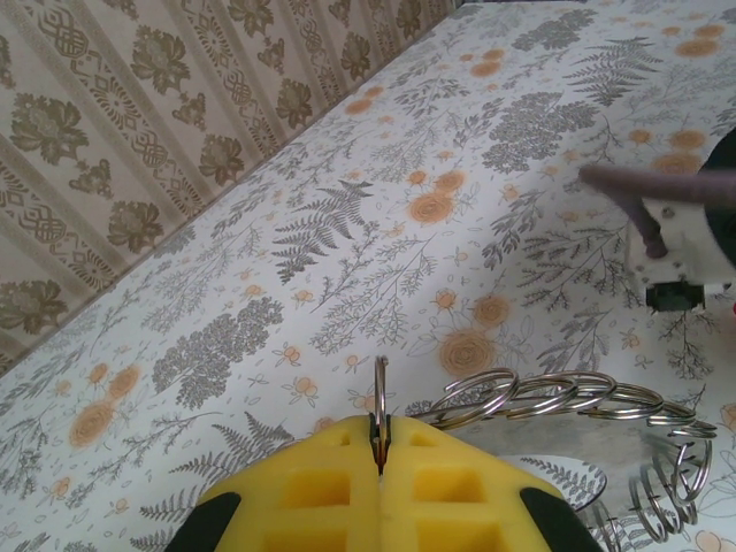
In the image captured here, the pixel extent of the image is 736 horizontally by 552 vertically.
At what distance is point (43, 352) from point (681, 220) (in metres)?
0.571

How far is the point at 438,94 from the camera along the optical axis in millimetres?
599

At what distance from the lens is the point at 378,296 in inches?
15.42

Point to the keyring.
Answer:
(554, 400)

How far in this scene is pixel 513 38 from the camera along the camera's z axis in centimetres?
64.7

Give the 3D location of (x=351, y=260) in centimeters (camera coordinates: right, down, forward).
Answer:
(-2.0, -1.6, 43.2)

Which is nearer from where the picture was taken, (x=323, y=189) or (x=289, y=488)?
(x=289, y=488)

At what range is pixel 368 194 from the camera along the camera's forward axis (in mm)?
493

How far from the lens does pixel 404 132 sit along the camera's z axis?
0.558m

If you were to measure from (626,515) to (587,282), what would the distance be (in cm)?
16.5

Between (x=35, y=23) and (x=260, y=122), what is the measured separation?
0.264 meters

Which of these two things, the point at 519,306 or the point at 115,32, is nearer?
the point at 519,306

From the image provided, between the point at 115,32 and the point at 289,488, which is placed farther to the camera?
the point at 115,32

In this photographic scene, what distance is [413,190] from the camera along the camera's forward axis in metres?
0.477

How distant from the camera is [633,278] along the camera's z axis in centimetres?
21.5

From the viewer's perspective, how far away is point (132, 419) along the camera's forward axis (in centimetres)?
37.8

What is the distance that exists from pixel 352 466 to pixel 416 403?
9.99 inches

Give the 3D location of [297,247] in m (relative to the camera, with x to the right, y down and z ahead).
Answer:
(-0.078, -0.030, 0.468)
